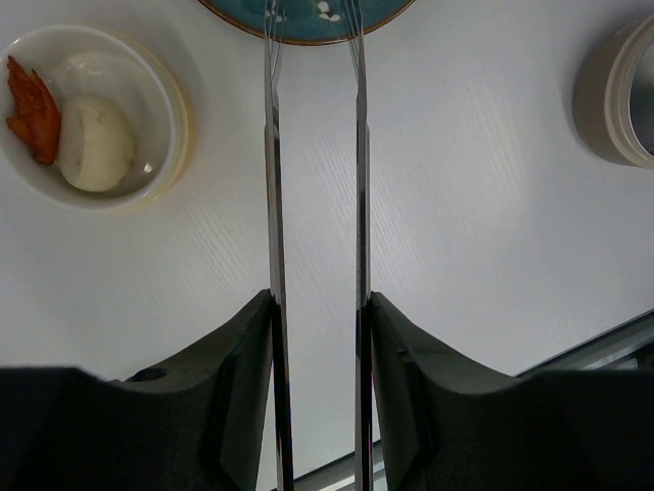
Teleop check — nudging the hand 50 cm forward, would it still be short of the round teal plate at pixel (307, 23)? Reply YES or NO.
NO
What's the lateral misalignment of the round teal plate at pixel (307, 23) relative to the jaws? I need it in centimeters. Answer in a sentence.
Measured sideways from the fingers, the position of the round teal plate at pixel (307, 23) is 1.4 cm to the left.
